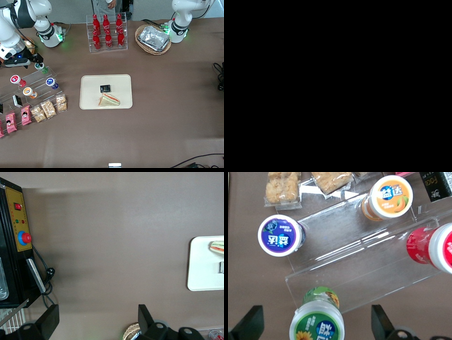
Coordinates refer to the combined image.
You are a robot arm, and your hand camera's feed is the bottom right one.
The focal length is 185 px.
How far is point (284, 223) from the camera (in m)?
0.237
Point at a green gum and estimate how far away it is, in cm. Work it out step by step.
Pixel: (317, 331)
Endpoints: (291, 322), (343, 322)
Apparent span = 343 - 291 = 52 px
Real span ~ 5.1 cm
Distance = focal length * real span / apparent span = 185 * 5.1 / 52 = 18.1 cm
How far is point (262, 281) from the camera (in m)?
0.412
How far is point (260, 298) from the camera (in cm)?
41.2
